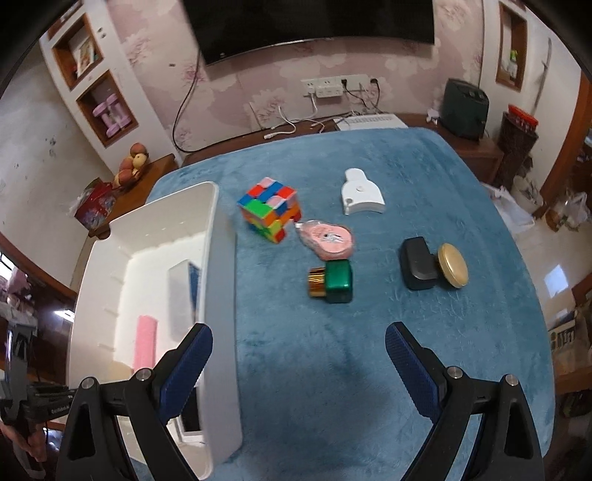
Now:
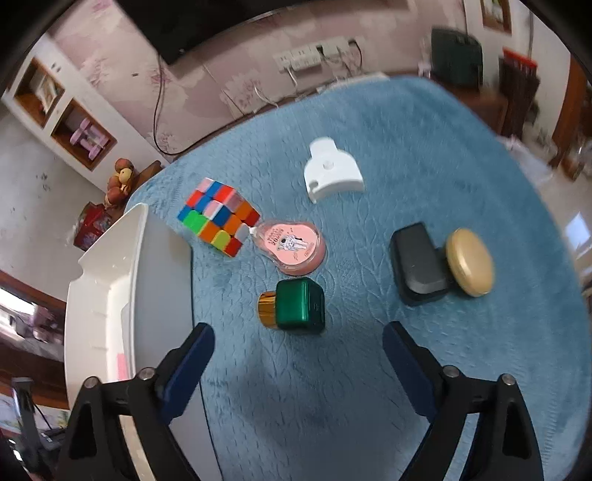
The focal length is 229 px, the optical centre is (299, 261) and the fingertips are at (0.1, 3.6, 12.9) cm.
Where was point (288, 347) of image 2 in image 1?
[323, 312]
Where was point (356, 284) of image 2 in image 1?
[374, 273]
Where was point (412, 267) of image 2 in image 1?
[415, 262]
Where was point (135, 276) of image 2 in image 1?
[209, 239]
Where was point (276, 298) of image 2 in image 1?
[326, 271]
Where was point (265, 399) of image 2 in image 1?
[299, 354]
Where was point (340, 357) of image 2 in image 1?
[363, 322]
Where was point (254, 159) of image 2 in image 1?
[295, 172]
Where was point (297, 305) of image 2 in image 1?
[342, 276]
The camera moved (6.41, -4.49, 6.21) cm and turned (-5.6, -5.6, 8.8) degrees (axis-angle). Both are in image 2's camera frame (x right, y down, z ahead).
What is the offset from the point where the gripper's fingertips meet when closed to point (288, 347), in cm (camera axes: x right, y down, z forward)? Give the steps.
In image 1: (323, 312)
Lens distortion: small
Corrected for the turn = (323, 312) rotated by (5.6, 5.6, -8.8) degrees = (351, 284)
Shift in x = 351 - 288 = 63 px
Pixels from centre = 351 - 299 = 52 px
Depth = (focal length * move right - pixels from centre * move ahead) / shift = (229 * 6.41 - 52 * 6.21) / 63 = (1467.89 - 322.92) / 63 = 1144.97 / 63 = 18.2 cm
Right of the camera ~ -0.9 cm
Down from the camera ~ 7.2 cm
From the fingertips = (right, down, depth) - fingertips = (-0.9, 7.2, 18.2) - (0.1, 3.6, 12.9) = (-1.0, 3.6, 5.3) cm
Is that point where the fingertips would close? no
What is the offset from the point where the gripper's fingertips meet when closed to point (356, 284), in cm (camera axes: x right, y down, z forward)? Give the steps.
In image 1: (374, 273)
Lens distortion: small
Corrected for the turn = (374, 273) rotated by (5.6, 5.6, -8.8) degrees = (399, 237)
Shift in y = 237 - 284 = -47 px
Pixels from centre = 237 - 261 = -24 px
Depth = (focal length * move down - pixels from centre * move ahead) / shift = (229 * (-4.49) - (-24) * 6.21) / (-47) = (-1028.21 - (-149.04)) / (-47) = -879.17 / (-47) = 18.7 cm
Right of the camera = (x - centre x) * depth / focal length = (356 - 299) * 18.7 / 229 = 4.7 cm
Down from the camera = (y - centre y) * depth / focal length = (284 - 261) * 18.7 / 229 = 1.9 cm
From the fingertips = (right, down, depth) - fingertips = (4.7, 1.9, 18.7) - (0.1, 3.6, 12.9) = (4.6, -1.7, 5.8) cm
Is that point where the fingertips would close? no
